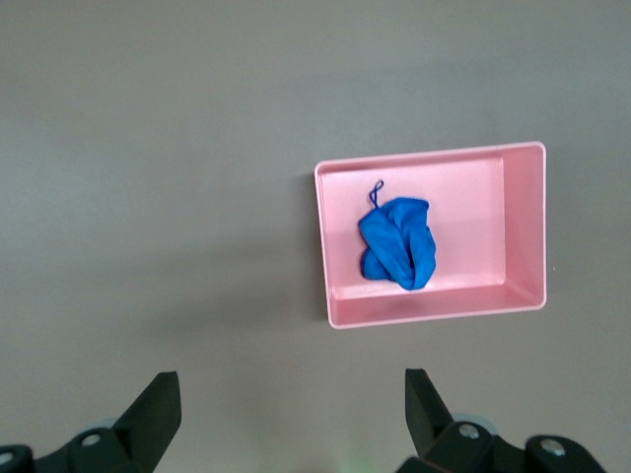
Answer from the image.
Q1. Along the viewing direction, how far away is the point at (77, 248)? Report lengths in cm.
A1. 63.3cm.

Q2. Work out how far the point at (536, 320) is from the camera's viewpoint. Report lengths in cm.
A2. 65.8cm.

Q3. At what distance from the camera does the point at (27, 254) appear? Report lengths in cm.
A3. 63.4cm.

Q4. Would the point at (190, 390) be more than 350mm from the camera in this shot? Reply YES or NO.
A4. YES.

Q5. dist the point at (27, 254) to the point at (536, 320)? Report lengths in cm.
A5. 87.6cm.

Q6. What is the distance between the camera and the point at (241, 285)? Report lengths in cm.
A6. 64.5cm.

